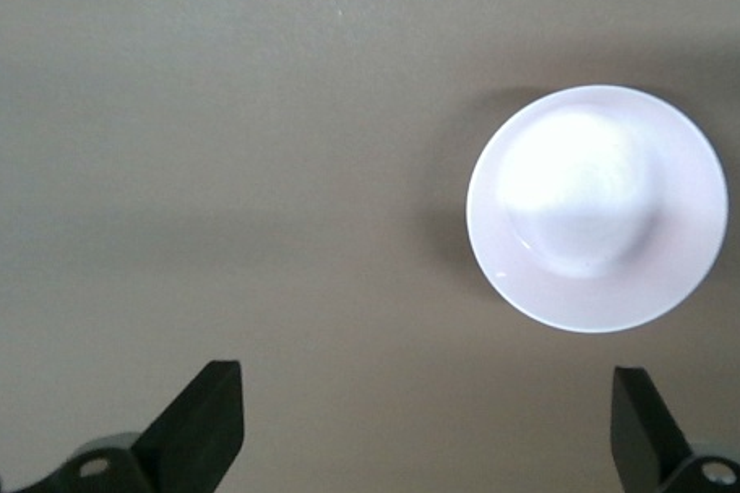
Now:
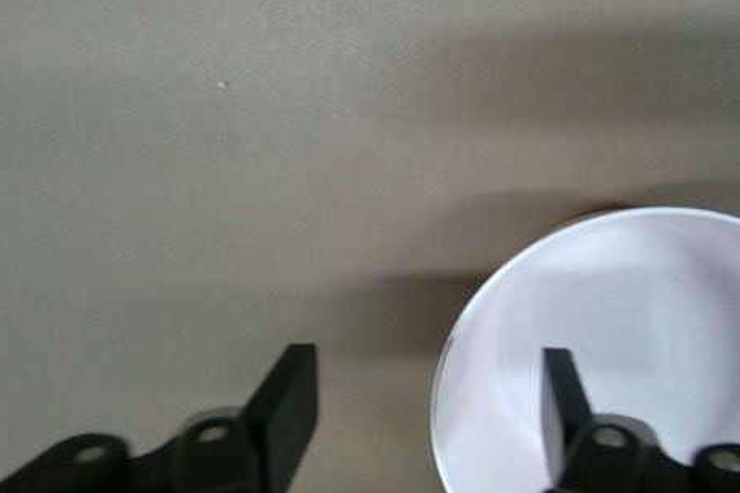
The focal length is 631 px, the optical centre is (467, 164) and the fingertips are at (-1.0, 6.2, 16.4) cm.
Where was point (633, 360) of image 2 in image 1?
[589, 197]
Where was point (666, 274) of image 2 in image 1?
[605, 141]
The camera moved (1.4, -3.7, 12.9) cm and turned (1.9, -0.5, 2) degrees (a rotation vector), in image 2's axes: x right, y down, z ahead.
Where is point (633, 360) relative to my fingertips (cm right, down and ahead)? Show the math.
Match in image 1: (589, 197)
Lens distortion: small
Without the rotation = (589, 197) rotated by (-1.9, 0.5, -2) degrees = (596, 214)
Shift in y = 214 - 360 = -146 px
Pixels from centre = 214 - 164 = 50 px
Depth = (focal length * move down - pixels from centre * move ahead) / shift = (631 * (-3.7) - 50 * 12.9) / (-146) = (-2334.7 - 645) / (-146) = -2979.7 / (-146) = 20.4 cm
Right of the camera = (x - centre x) * depth / focal length = (633 - 467) * 20.4 / 631 = 5.4 cm
Down from the camera = (y - centre y) * depth / focal length = (360 - 164) * 20.4 / 631 = 6.3 cm
From the fingertips = (right, down, depth) - fingertips = (5.4, 6.3, 20.4) - (-1.0, 6.2, 16.4) = (6.4, 0.1, 4.0) cm
Between the fingers? no
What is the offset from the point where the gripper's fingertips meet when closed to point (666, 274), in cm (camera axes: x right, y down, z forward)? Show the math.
Match in image 1: (605, 141)
Lens distortion: small
Without the rotation = (605, 141) rotated by (-1.9, 0.5, -2) degrees = (610, 157)
Shift in y = 157 - 274 = -117 px
Pixels from centre = 157 - 164 = -7 px
Depth = (focal length * move down - pixels from centre * move ahead) / shift = (631 * (-3.7) - (-7) * 12.9) / (-117) = (-2334.7 - (-90.3)) / (-117) = -2244.4 / (-117) = 19.2 cm
Right of the camera = (x - centre x) * depth / focal length = (666 - 467) * 19.2 / 631 = 6.1 cm
Down from the camera = (y - centre y) * depth / focal length = (274 - 164) * 19.2 / 631 = 3.3 cm
From the fingertips = (right, down, depth) - fingertips = (6.1, 3.3, 19.2) - (-1.0, 6.2, 16.4) = (7.1, -2.9, 2.8) cm
Between the fingers? no
